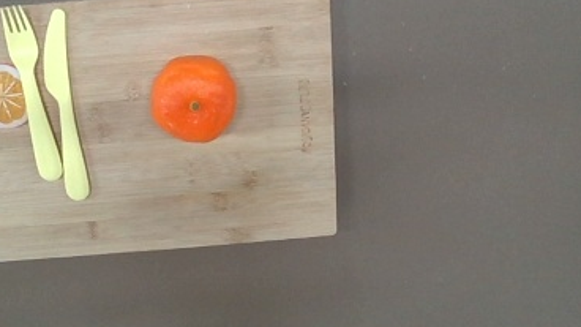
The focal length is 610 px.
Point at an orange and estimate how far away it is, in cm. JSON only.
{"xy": [194, 95], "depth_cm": 49.2}
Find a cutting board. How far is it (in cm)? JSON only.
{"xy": [258, 184], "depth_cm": 57.5}
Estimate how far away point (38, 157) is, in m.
0.555
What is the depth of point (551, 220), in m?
0.610
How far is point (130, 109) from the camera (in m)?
0.553
